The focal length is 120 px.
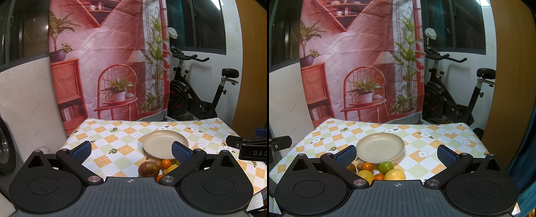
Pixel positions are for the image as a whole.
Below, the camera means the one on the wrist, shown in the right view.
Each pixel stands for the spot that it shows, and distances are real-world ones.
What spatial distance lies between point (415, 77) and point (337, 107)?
875mm

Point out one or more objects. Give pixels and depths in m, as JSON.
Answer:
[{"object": "beige plate", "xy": [380, 148], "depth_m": 0.496}, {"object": "cloth", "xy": [419, 165], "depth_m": 0.405}, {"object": "table", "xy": [435, 133], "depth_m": 0.581}, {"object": "green apple", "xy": [386, 167], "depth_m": 0.355}]

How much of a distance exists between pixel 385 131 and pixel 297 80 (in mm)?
1075

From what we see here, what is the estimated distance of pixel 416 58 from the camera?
124.3 centimetres

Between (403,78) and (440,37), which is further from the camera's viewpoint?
(440,37)

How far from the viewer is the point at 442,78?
1.605 metres

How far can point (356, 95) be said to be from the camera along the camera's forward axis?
3.433 feet

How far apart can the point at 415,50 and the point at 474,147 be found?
1.137m

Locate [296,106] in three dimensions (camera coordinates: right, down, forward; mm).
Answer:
(-1043, -104, 983)

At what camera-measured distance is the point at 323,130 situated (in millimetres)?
631

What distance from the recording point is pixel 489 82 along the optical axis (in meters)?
0.854

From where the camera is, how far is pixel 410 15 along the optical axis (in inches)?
39.27

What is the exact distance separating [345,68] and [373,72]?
259mm

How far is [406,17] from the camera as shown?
994 millimetres

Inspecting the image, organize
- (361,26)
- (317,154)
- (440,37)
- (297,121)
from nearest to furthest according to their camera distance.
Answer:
(317,154)
(361,26)
(297,121)
(440,37)

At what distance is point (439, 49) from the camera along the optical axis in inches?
62.90

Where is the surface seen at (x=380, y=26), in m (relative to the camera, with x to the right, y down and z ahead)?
(-0.151, -0.817, 0.908)
